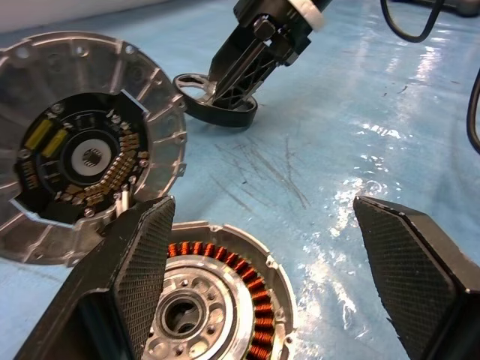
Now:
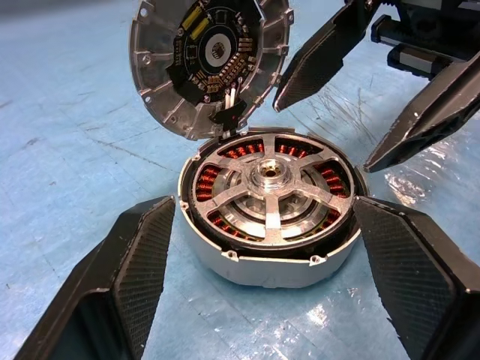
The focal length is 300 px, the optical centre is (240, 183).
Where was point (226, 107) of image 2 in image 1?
[119, 214]
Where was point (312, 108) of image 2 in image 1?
[238, 170]
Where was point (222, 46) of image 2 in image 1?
[96, 151]
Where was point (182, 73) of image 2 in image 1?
[43, 195]
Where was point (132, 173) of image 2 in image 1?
[18, 295]
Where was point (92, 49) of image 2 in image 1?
out of view
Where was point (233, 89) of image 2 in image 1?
[125, 192]
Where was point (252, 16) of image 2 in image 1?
[132, 111]
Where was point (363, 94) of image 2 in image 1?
[291, 144]
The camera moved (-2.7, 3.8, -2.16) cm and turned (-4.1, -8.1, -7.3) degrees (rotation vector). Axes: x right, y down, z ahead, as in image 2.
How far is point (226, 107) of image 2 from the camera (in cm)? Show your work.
In image 1: (119, 214)
Lens distortion: small
Without the rotation = (119, 214) rotated by (4.1, 8.1, 7.3) degrees = (165, 179)
Parallax in y = 179 - 107 = 72 px
Pixels from centre = 179 - 183 = -4 px
Depth = (focal length * move down - pixels from centre * move ahead) / parallax = (300 * 3.8 - (-4) * (-2.16)) / 72 = (1140 - 8.64) / 72 = 1131.36 / 72 = 15.7 cm
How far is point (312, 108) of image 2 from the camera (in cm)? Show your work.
In image 1: (238, 170)
Lens distortion: small
Without the rotation = (238, 170) rotated by (4.1, 8.1, 7.3) degrees = (284, 151)
Parallax in y = 151 - 108 = 43 px
Pixels from centre = 151 - 183 = -32 px
Depth = (focal length * move down - pixels from centre * move ahead) / parallax = (300 * 3.8 - (-32) * (-2.16)) / 43 = (1140 - 69.12) / 43 = 1070.88 / 43 = 24.9 cm
